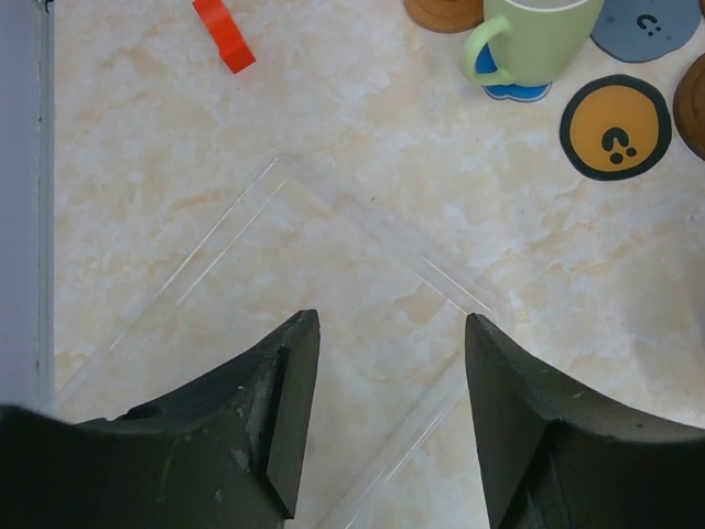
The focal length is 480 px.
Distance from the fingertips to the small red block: 40.7 centimeters.
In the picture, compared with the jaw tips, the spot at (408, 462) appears lower.
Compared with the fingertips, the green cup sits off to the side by 9.9 centimeters to the right.
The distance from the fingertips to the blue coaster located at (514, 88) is 31.4 centimeters.
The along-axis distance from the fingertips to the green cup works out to 23.9 centimeters.
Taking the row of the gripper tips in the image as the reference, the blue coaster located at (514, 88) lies above it.
